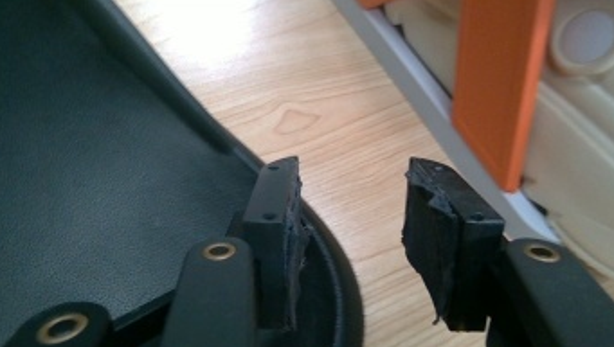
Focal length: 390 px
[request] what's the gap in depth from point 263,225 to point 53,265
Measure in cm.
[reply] 2.7
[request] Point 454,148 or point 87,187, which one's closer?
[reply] point 87,187
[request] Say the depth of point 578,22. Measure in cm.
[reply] 12.4
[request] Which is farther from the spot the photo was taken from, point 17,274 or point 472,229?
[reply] point 17,274
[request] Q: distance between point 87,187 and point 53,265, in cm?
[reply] 2.3
